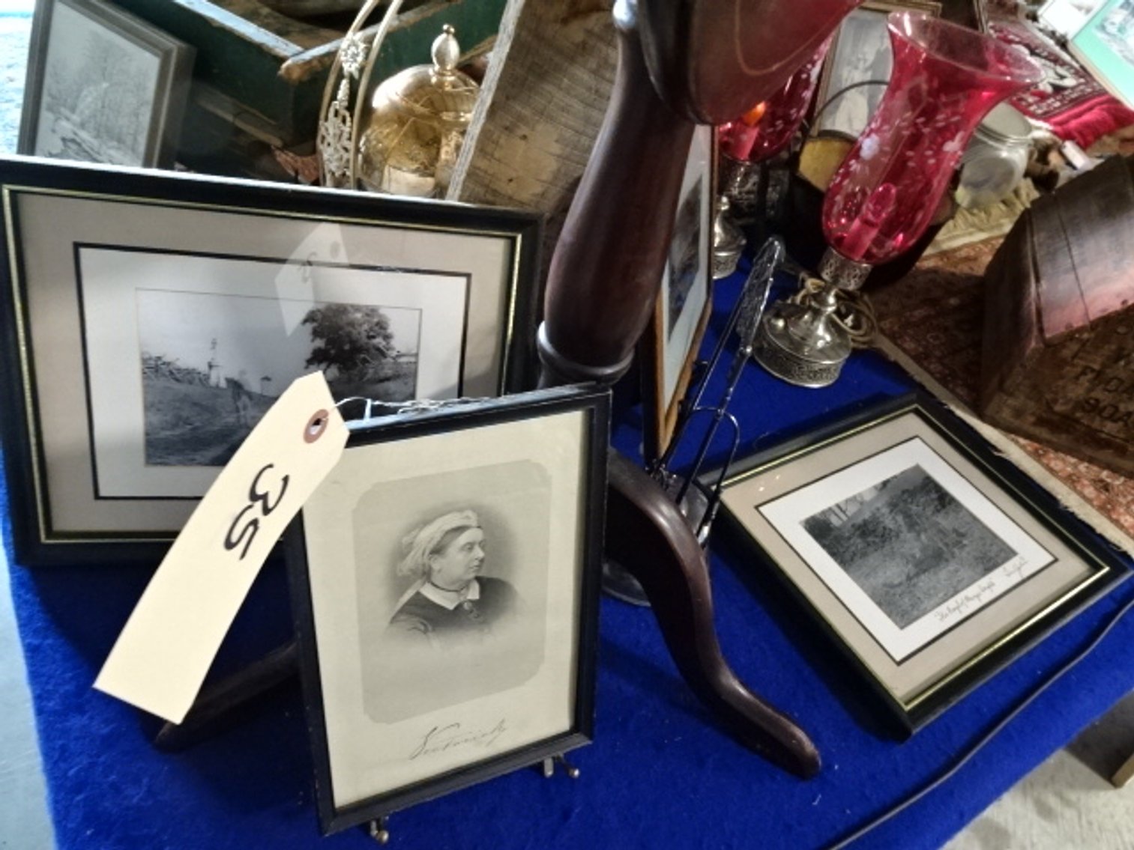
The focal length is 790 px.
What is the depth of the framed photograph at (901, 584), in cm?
73.8
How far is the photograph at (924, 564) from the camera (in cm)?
73.8
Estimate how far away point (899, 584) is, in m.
0.73
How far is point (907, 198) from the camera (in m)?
0.73
